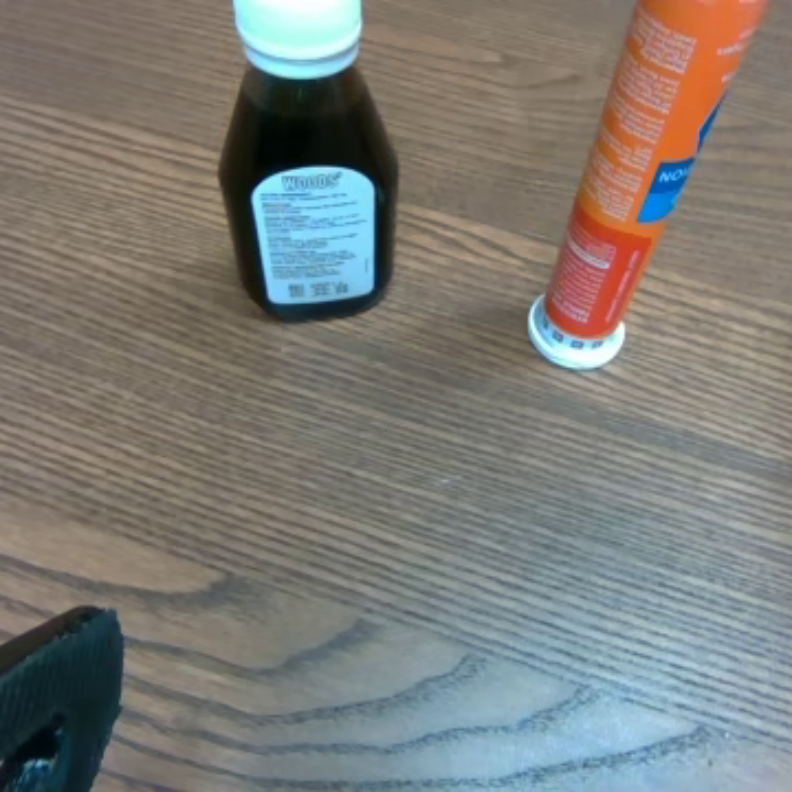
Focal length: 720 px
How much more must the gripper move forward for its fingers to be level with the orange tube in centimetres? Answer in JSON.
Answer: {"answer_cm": 11.9}
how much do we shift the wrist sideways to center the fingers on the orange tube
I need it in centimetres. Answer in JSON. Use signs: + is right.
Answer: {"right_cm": 4.6}
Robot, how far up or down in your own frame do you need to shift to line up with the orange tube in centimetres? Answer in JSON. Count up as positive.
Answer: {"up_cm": 4.6}
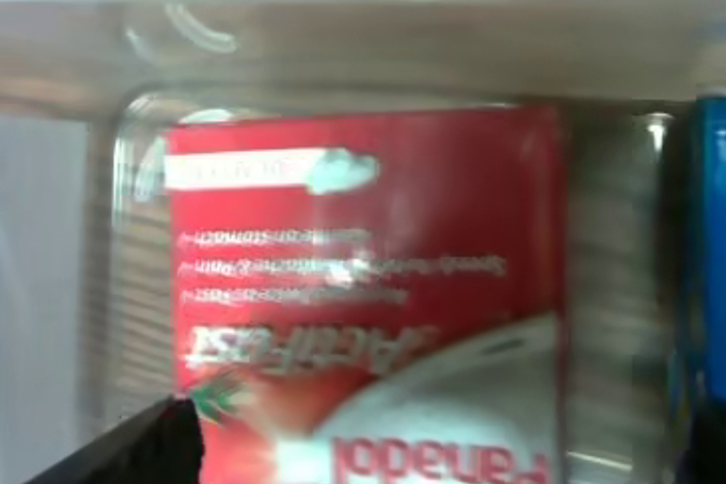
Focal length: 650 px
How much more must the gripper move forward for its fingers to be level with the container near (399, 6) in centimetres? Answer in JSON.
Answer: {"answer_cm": 7.7}
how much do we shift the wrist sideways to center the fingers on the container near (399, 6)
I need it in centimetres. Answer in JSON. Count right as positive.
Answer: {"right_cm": -0.8}
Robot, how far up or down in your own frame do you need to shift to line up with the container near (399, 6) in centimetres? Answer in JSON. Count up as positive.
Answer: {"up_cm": 5.1}
